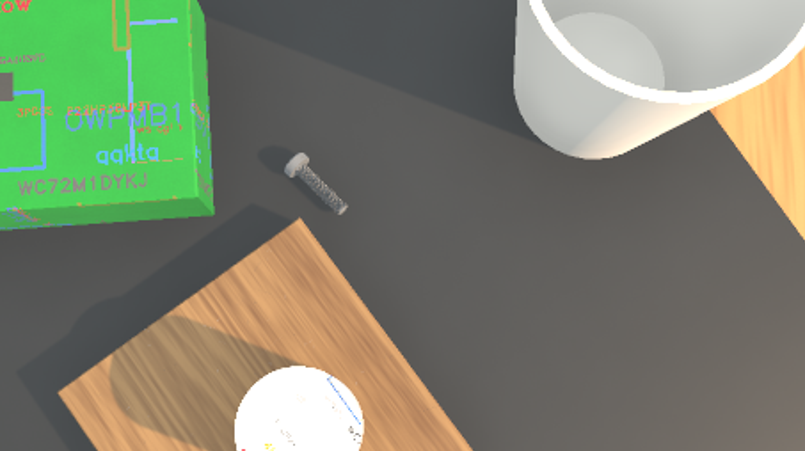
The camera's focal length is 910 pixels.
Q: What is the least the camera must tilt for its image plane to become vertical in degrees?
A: About 79 deg.
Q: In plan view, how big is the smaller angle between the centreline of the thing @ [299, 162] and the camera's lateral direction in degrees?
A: About 45 deg.
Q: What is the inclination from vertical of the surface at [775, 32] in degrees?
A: About 7 deg.
